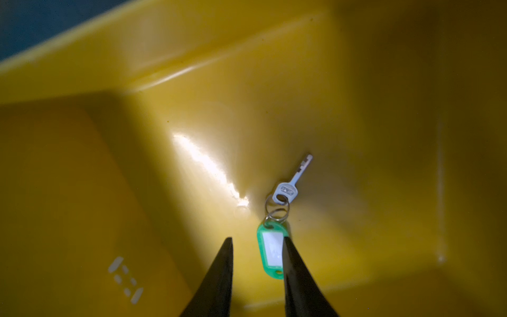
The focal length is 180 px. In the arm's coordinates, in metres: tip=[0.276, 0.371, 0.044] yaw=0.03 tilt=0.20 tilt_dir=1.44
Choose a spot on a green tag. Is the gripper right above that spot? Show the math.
Green tag: at (270, 237)
Where the gripper would land: (252, 221)
Error right in the picture ≈ 0.013 m
Error up in the picture ≈ -0.008 m
Picture right, in the arm's axes = (cos(yaw), sin(yaw)) = (cos(0.03), sin(0.03)) = (1.000, 0.030)
Picture up, in the arm's axes = (-sin(yaw), cos(yaw)) = (-0.030, 1.000)
Move = error right × picture right + error up × picture up = 0.013 × (1.000, 0.030) + (-0.008) × (-0.030, 1.000) = (0.013, -0.008) m
New position = tip + move = (0.276, 0.371) + (0.013, -0.008) = (0.289, 0.363) m
Length of the move = √(0.013² + (-0.008)²) = 0.015 m
Lined up (within 0.02 m)? 0.015 < 0.02, so yes
